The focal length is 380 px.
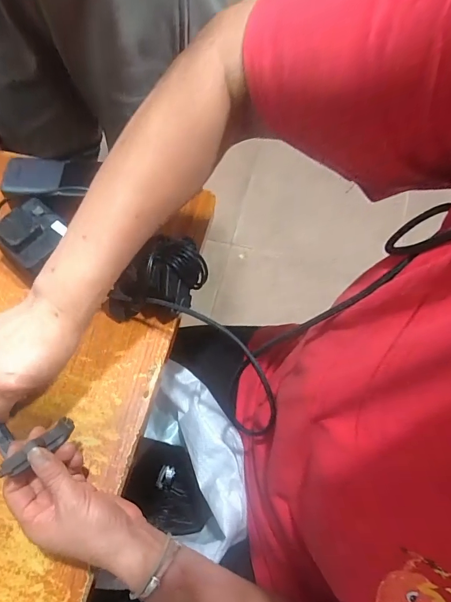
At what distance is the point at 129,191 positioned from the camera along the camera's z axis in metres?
0.31

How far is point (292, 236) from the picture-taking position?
129.6 centimetres

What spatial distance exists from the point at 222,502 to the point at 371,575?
0.21 metres

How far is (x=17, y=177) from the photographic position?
461mm

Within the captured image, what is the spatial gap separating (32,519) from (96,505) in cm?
5.6

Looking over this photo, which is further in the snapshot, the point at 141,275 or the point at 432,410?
the point at 141,275

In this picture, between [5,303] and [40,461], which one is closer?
[40,461]

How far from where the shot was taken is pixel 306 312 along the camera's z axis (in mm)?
1217

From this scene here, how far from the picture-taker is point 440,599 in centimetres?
19.0

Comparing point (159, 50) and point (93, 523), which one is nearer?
point (93, 523)

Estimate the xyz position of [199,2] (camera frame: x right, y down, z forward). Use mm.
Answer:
(-44, -315, 526)

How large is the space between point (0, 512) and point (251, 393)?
32.0 centimetres

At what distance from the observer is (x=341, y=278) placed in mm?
1289

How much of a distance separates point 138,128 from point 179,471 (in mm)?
549

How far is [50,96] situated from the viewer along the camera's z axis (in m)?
0.61

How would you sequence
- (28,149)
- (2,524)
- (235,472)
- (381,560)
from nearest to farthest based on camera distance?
(381,560)
(2,524)
(235,472)
(28,149)

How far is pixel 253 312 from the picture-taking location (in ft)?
3.93

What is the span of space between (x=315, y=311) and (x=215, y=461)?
83.2 centimetres

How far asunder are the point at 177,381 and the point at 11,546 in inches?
11.42

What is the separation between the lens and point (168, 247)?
403mm

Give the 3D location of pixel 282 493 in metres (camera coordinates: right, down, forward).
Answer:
(0.054, 0.193, 0.348)

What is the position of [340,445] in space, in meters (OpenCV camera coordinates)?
(0.083, 0.113, 0.282)

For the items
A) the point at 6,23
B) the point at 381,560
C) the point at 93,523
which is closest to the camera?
the point at 381,560
